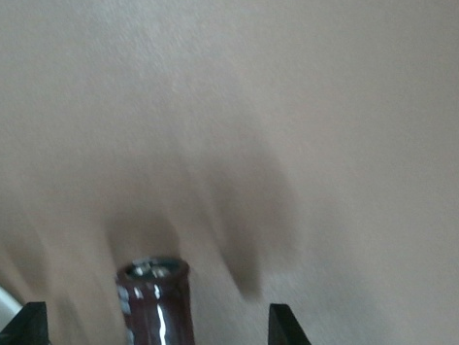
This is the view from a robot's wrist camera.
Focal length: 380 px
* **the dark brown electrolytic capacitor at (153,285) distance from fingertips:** 1.3 inches.
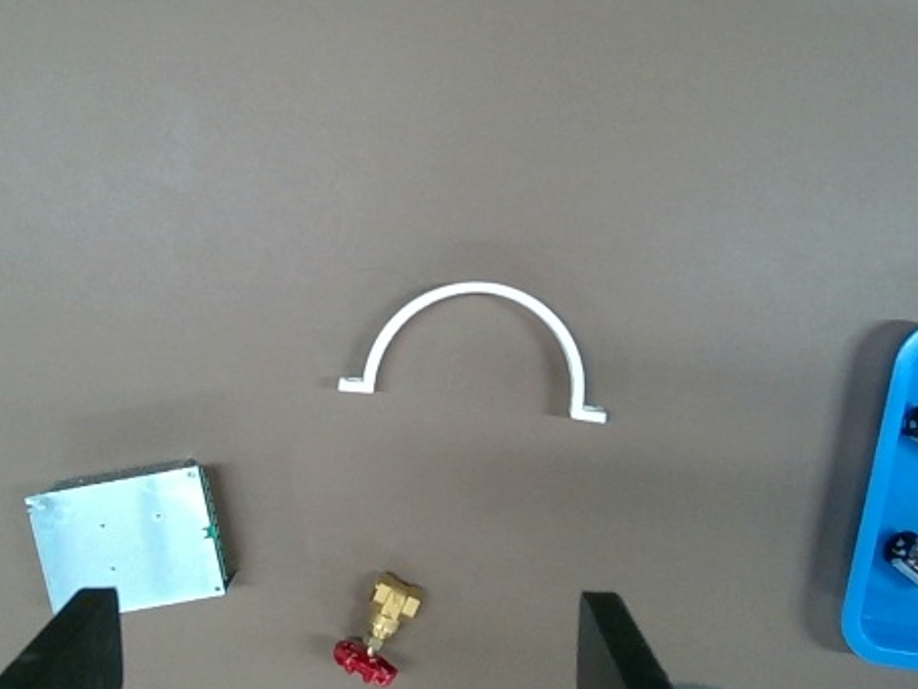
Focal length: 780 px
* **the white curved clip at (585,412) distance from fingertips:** 17.0 inches.
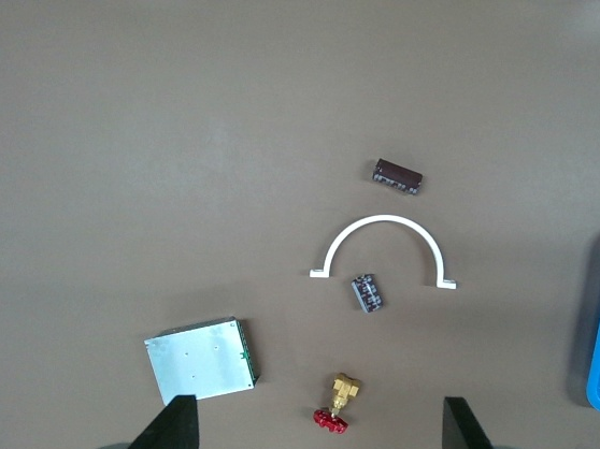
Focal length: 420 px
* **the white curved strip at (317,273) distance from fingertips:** 15.8 inches.
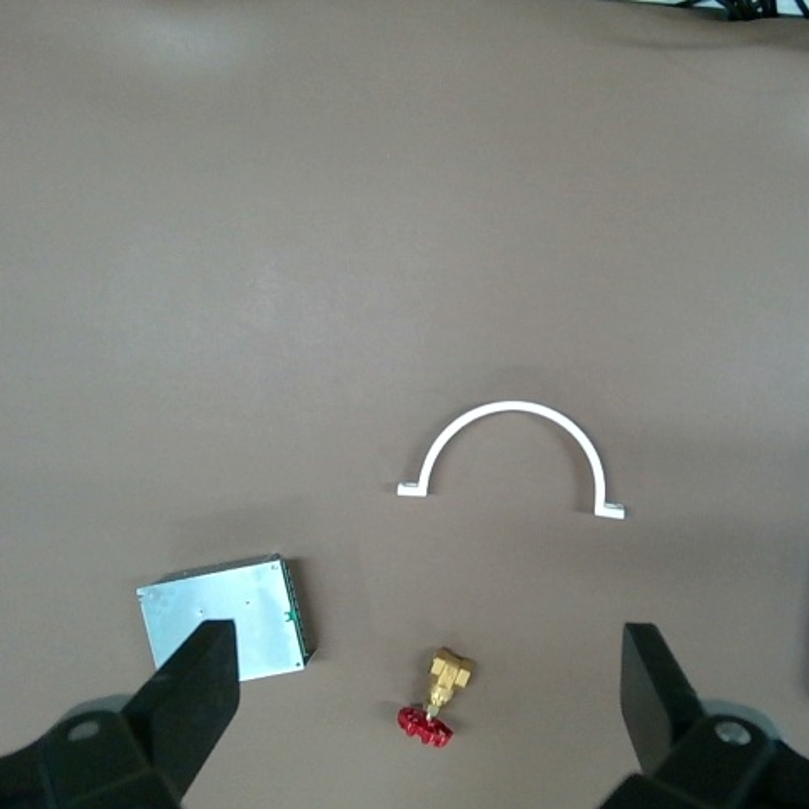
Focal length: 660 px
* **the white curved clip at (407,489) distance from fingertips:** 15.9 inches.
